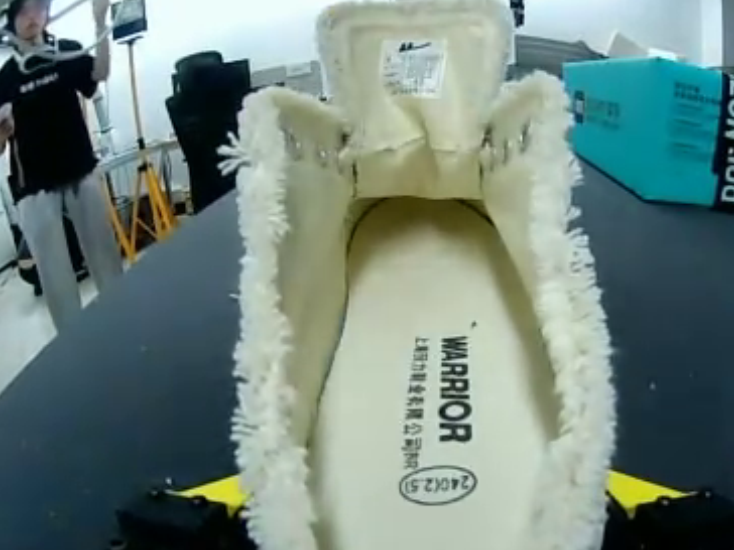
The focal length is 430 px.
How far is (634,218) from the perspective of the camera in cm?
30.4

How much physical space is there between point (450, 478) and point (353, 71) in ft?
0.493

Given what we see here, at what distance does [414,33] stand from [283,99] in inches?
2.79

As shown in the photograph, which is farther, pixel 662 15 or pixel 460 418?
pixel 662 15

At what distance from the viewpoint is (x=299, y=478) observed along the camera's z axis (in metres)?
0.068

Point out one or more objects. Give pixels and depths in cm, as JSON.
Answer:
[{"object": "tongue", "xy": [412, 79], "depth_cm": 15.8}]

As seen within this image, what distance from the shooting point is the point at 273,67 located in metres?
3.015

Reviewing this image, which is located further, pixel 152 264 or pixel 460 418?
pixel 152 264

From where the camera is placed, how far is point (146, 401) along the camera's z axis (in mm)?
159

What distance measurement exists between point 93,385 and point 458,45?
22.0cm

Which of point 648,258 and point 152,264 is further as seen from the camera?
point 152,264

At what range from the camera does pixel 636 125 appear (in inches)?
13.50

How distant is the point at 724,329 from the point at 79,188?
199.8 cm

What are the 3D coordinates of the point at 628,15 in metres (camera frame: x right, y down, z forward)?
(1.899, -2.088, 2.358)

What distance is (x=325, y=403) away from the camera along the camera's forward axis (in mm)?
105

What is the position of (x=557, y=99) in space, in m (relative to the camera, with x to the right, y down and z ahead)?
(0.047, -0.046, 0.094)

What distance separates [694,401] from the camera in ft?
0.397

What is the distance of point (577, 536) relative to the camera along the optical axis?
0.174 feet
